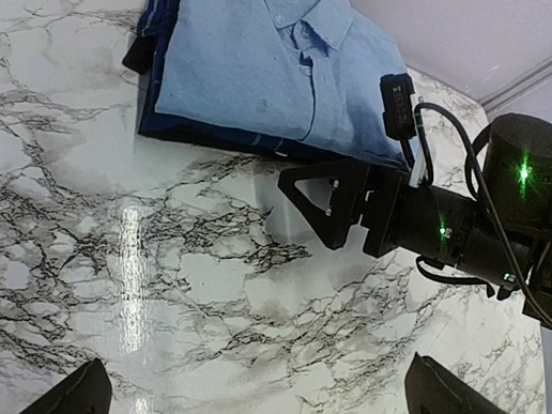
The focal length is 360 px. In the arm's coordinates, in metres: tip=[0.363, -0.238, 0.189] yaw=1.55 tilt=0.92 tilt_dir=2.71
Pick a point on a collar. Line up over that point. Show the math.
Collar: at (327, 14)
Spot straight below the gripper: (147, 353)
Gap right in the image ≈ 0.131 m
Gap up in the image ≈ 0.321 m
Image right, in the arm's axes = (cos(yaw), sin(yaw)) = (cos(1.55), sin(1.55)) = (0.021, 1.000)
Image up, in the arm's axes = (-sin(yaw), cos(yaw)) = (-1.000, 0.021)
Move = gap right × image right + gap up × image up = 0.131 × (0.021, 1.000) + 0.321 × (-1.000, 0.021) = (-0.318, 0.138) m
New position = tip + move = (0.363, -0.238) + (-0.318, 0.138) = (0.045, -0.100) m
Length of the move = √((-0.318)² + 0.138²) = 0.347 m
Lined up to begin with (within 0.02 m)? 0.347 ≥ 0.02, so no
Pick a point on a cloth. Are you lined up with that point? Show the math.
Cloth: at (147, 51)
Spot straight below the gripper: (147, 353)
Gap right in the image ≈ -0.032 m
Gap up in the image ≈ 0.258 m
Image right, in the arm's axes = (cos(yaw), sin(yaw)) = (cos(1.55), sin(1.55)) = (0.021, 1.000)
Image up, in the arm's axes = (-sin(yaw), cos(yaw)) = (-1.000, 0.021)
Move = gap right × image right + gap up × image up = -0.032 × (0.021, 1.000) + 0.258 × (-1.000, 0.021) = (-0.259, -0.027) m
New position = tip + move = (0.363, -0.238) + (-0.259, -0.027) = (0.104, -0.265) m
Length of the move = √((-0.259)² + (-0.027)²) = 0.260 m
Lined up (within 0.02 m)? 0.260 ≥ 0.02, so no
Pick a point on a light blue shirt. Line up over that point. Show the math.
Light blue shirt: at (273, 56)
Spot straight below the gripper: (147, 353)
Gap right in the image ≈ 0.065 m
Gap up in the image ≈ 0.231 m
Image right, in the arm's axes = (cos(yaw), sin(yaw)) = (cos(1.55), sin(1.55)) = (0.021, 1.000)
Image up, in the arm's axes = (-sin(yaw), cos(yaw)) = (-1.000, 0.021)
Move = gap right × image right + gap up × image up = 0.065 × (0.021, 1.000) + 0.231 × (-1.000, 0.021) = (-0.230, 0.070) m
New position = tip + move = (0.363, -0.238) + (-0.230, 0.070) = (0.133, -0.168) m
Length of the move = √((-0.230)² + 0.070²) = 0.240 m
Lined up to begin with (within 0.02 m)? 0.240 ≥ 0.02, so no
